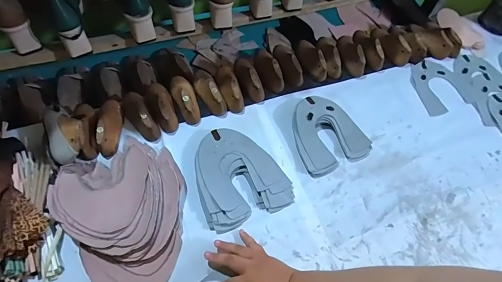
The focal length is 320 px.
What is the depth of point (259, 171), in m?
0.655
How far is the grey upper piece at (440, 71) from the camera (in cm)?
84.1
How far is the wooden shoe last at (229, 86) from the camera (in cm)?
77.0
